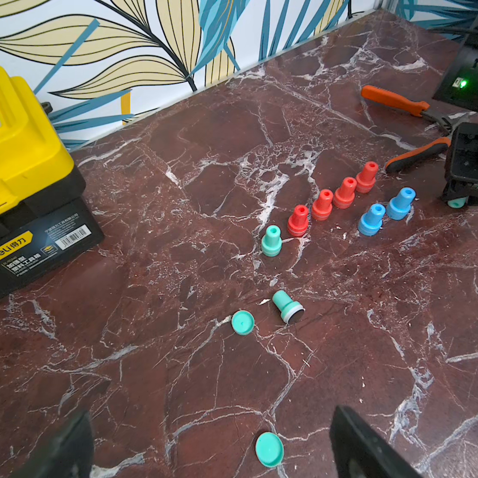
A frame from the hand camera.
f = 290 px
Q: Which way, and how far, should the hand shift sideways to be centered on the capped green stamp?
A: 7.5 centimeters to the right
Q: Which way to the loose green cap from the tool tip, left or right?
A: right
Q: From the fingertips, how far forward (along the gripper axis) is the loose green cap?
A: 10.8 centimeters
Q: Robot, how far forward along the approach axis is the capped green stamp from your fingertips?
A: 27.1 centimeters
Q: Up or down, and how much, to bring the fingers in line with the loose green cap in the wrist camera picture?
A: 19.8 centimeters down
